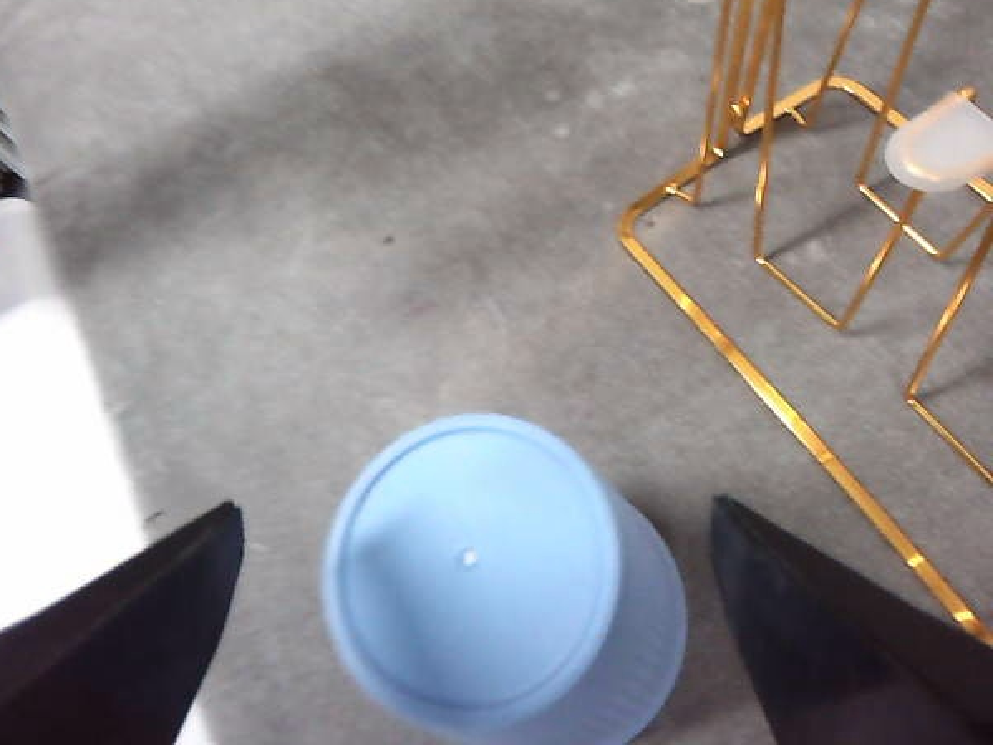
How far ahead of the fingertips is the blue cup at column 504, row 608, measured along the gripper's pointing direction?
That'd be 7 millimetres.
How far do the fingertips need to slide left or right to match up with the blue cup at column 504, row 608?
4 millimetres right to line up with the blue cup at column 504, row 608.
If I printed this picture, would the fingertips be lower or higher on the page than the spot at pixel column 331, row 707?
The fingertips are higher in the picture.
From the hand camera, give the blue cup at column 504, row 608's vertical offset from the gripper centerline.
Offset is 23 millimetres down.
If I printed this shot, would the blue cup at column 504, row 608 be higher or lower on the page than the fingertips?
The blue cup at column 504, row 608 is lower in the shot.
